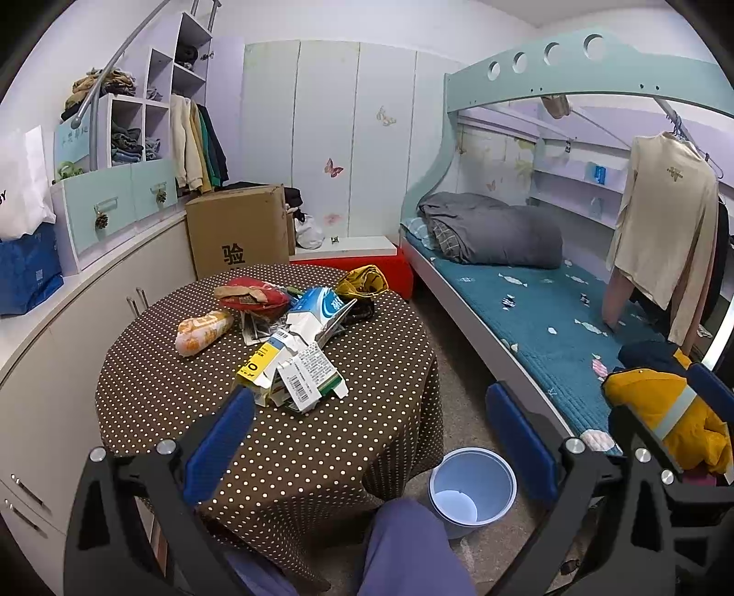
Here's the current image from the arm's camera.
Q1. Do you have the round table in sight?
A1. Yes.

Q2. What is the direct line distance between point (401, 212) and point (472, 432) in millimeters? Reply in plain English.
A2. 1521 millimeters

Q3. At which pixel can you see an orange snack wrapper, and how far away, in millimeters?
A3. (202, 333), 361 millimeters

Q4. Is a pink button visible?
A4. No.

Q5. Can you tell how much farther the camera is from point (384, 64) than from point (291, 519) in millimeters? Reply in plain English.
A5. Around 1146 millimeters, I think.

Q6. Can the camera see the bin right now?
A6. Yes.

